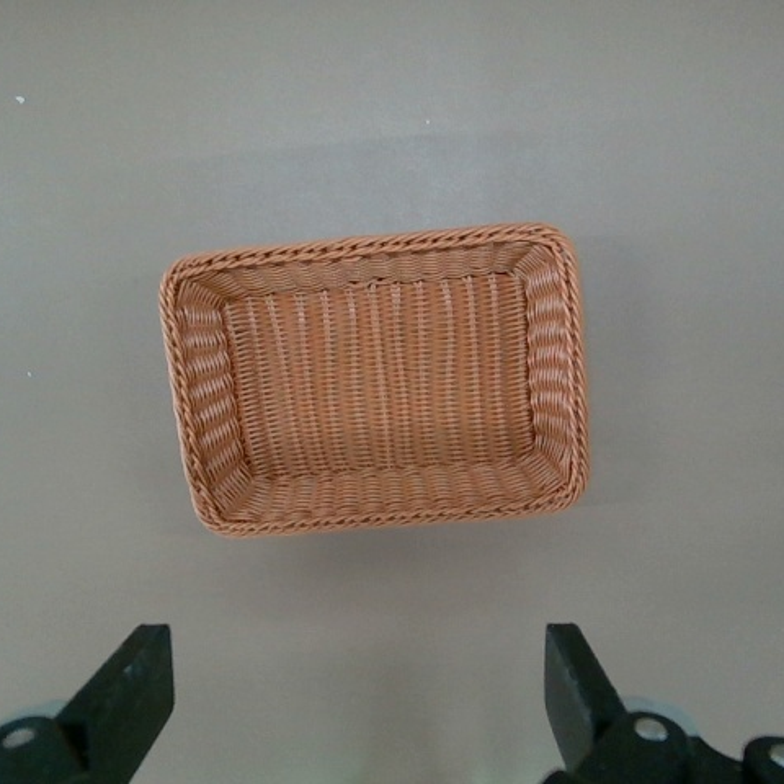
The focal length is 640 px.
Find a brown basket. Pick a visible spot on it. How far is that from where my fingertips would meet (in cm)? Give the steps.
Where the fingertips would meet: at (360, 638), depth ≈ 16.4 cm
Brown basket: at (365, 379), depth ≈ 58.2 cm
Ahead = object depth − fingertip depth = 58.2 − 16.4 = 41.8 cm
Right of the fingertips ≈ -2.2 cm
Down from the fingertips ≈ -8.0 cm
Distance = √(ahead² + right² + down²) = √(41.8² + (-2.2)² + (-8.0)²) = 42.6 cm
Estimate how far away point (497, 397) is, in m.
0.585
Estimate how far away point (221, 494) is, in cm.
56.2
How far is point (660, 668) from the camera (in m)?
0.627
